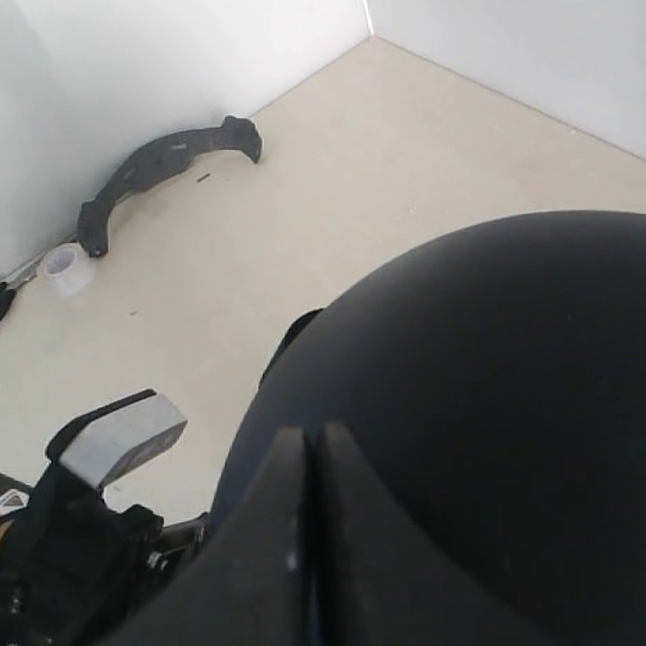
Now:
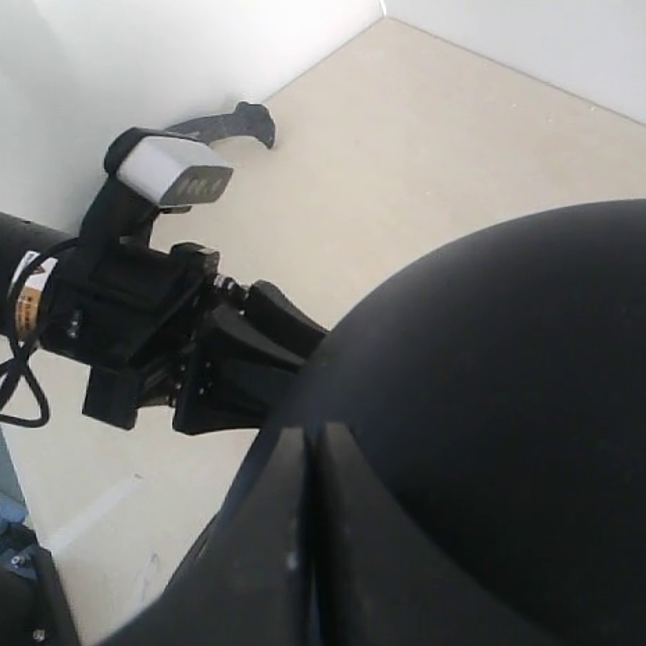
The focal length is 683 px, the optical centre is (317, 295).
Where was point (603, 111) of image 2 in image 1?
[582, 135]
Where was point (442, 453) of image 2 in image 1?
moved
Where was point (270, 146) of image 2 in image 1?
[255, 161]
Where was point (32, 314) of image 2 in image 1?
moved
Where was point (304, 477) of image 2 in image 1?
on the gripper
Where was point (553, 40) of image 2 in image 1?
[535, 65]
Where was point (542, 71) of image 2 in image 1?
[524, 94]
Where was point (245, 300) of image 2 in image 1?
moved
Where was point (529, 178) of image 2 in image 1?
[510, 198]
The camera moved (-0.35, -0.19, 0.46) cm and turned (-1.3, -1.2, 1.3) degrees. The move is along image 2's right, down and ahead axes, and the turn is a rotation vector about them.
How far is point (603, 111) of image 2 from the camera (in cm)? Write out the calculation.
Same point in image 1: (582, 135)
Lens distortion: small
Corrected for the turn = (582, 135) rotated by (1.3, 1.2, -1.3) degrees = (596, 111)
Disparity in x = 596 - 603 = -7 px, too small to triangulate
Depth ≈ 66.0 cm
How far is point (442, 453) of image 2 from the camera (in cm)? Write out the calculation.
Same point in image 1: it moved, so can't triangulate
Depth ≈ 10.4 cm
